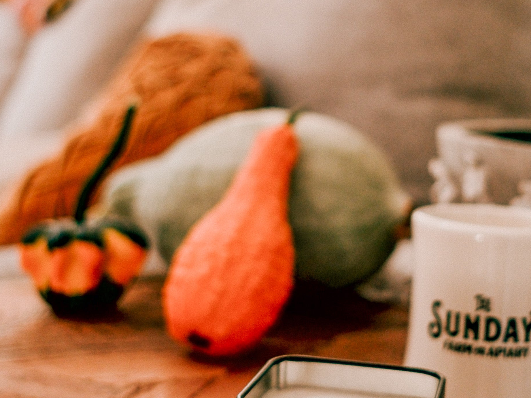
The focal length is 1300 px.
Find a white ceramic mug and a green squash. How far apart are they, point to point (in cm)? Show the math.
White ceramic mug: pixel (503, 311), depth ≈ 60.0 cm
Green squash: pixel (318, 193), depth ≈ 73.7 cm
Difference across the image ≈ 9.5 cm
Depth difference = 73.7 − 60.0 = 13.7 cm
Straight-line distance = √(difference across the image² + depth difference²) = √(9.5² + 13.7²) = 16.7 cm
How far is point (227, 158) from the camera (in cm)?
75.8
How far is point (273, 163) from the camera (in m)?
0.722
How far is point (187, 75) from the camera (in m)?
0.934
